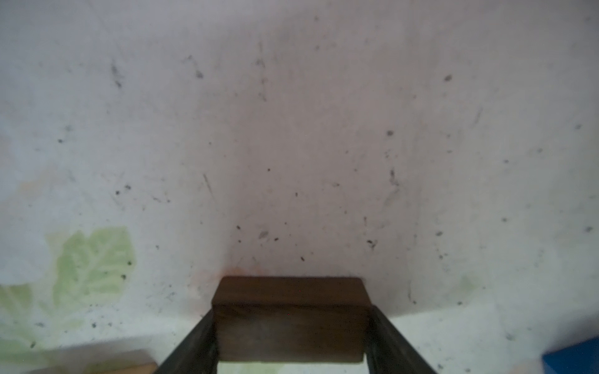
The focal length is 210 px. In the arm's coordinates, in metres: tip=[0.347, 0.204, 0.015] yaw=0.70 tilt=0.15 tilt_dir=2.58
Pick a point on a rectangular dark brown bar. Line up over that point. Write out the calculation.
Rectangular dark brown bar: at (281, 320)
Going straight down, the gripper lands at: (291, 318)
Error right in the image ≈ -0.003 m
Error up in the image ≈ 0.012 m
Image right, in the arm's axes = (cos(yaw), sin(yaw)) = (cos(0.70), sin(0.70)) = (0.765, 0.644)
Image up, in the arm's axes = (-sin(yaw), cos(yaw)) = (-0.644, 0.765)
Move = error right × image right + error up × image up = -0.003 × (0.765, 0.644) + 0.012 × (-0.644, 0.765) = (-0.010, 0.007) m
Goal = tip + move = (0.347, 0.204) + (-0.010, 0.007) = (0.337, 0.211) m
Length of the move = √((-0.010)² + 0.007²) = 0.012 m
Lined up already (within 0.02 m)? 0.012 < 0.02, so yes
